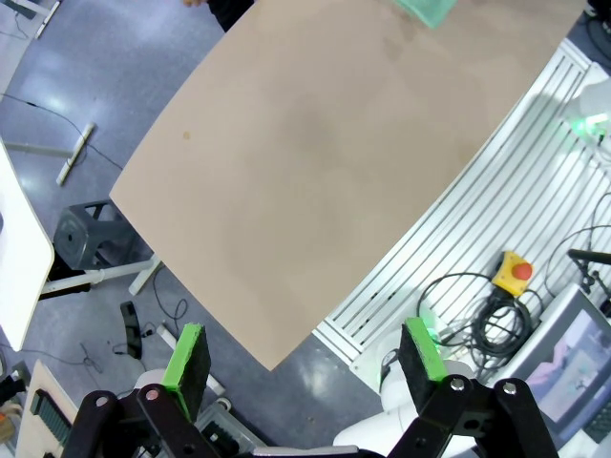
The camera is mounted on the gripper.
<question>How far does pixel 354,82 lie from the point of view of this shot? Give it in mm.</question>
<answer>I'd estimate 644 millimeters.</answer>
<question>What's the z-distance of pixel 258,348 from the camera? Give it in mm.</question>
<answer>Pixel 258,348 sits about 717 millimeters away.</answer>
<question>Camera distance of pixel 22,321? Give it in mm.</question>
<answer>Estimated at 949 millimeters.</answer>
<question>Report the depth value at pixel 332,233. Give it in mm.</question>
<answer>Estimated at 671 millimeters.</answer>
<question>Give me the range from the camera to pixel 578,219. Give it in mm.</question>
<answer>Roughly 668 millimeters.</answer>
<question>what is distance of pixel 280,126 to the camera
Give it in mm.</question>
<answer>I'd estimate 684 millimeters.</answer>
<question>Distance of pixel 206,194 from the lens? Give it in mm.</question>
<answer>It's 728 millimeters away.</answer>
<question>For the log: distance between pixel 332,233 and pixel 206,194? Give it in mm.</question>
<answer>It's about 286 millimeters.</answer>
